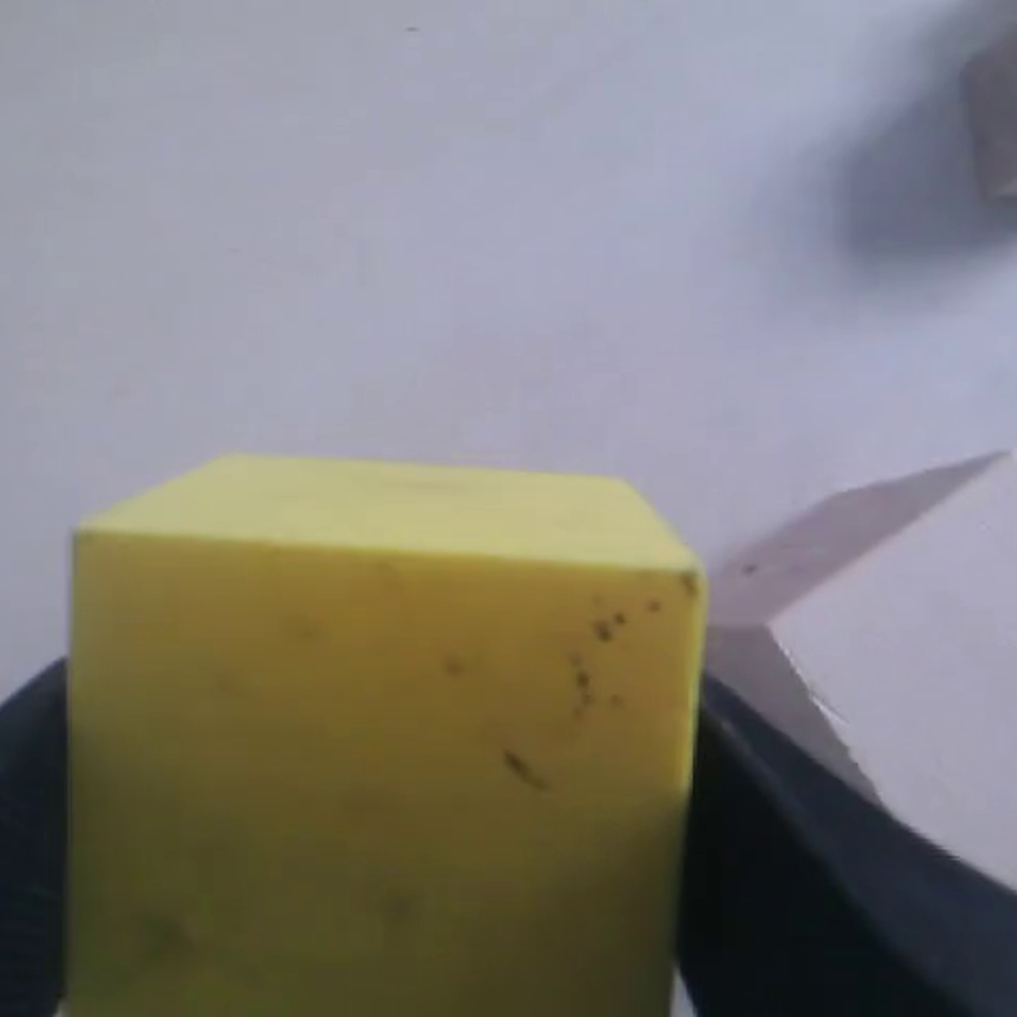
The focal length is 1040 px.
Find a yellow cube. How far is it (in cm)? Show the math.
Pixel: (380, 698)
Opposite edges: (70, 735), (691, 739)
Apparent size = √((691 - 70)² + (739 - 735)²) = 621 px
Physical size ≈ 5.4 cm
Depth = focal length · physical size / apparent size = 1040 · 5.4 / 621 = 9.0 cm
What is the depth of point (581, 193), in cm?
32.8
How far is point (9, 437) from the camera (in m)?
0.296
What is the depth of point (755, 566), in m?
0.293
